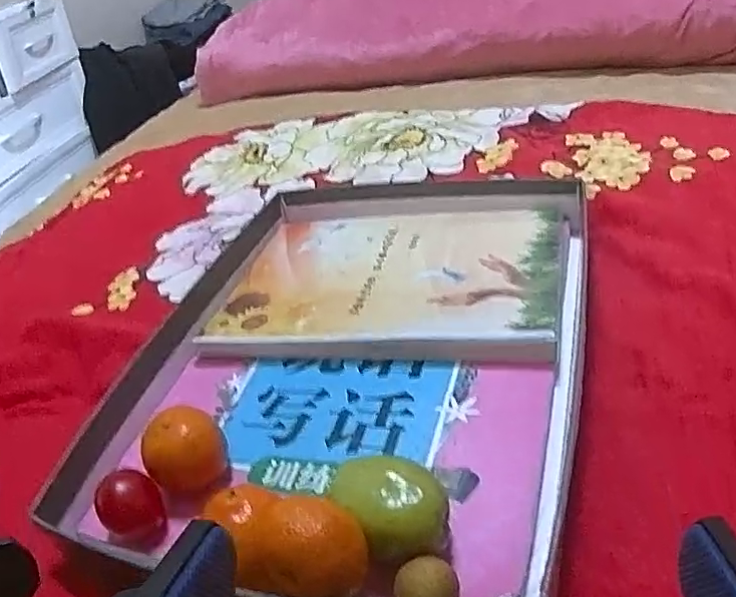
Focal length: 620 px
Input: Tell me the distance from the viewpoint to the surface at (x=593, y=104). Give it in meters. Roughly is fine. Reply in plain English.
Output: 0.50 metres or so.
Input: Tell me the distance from the viewpoint to the surface at (x=328, y=573). Give it in meters. Roughly is fine. Reply in plain English.
Output: 0.18 metres or so.
Input: Tell me the distance from the viewpoint to the surface at (x=699, y=62). Give it in meters. Roughly is fine. Reply in plain English.
Output: 0.63 metres or so.
Input: Tell me the distance from the viewpoint to the surface at (x=236, y=90). Give it in meters. Roughly is fine. Reply in plain English.
Output: 0.87 metres or so.
